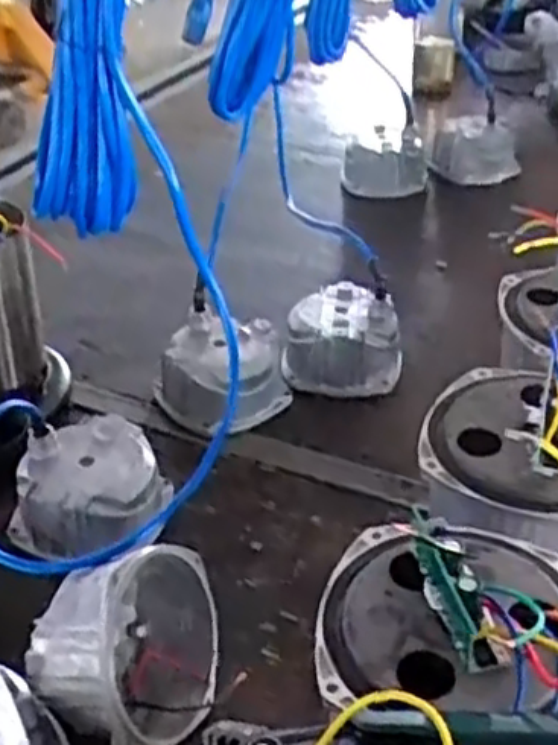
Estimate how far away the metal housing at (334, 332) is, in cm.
101.1
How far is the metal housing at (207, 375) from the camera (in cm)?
95.9
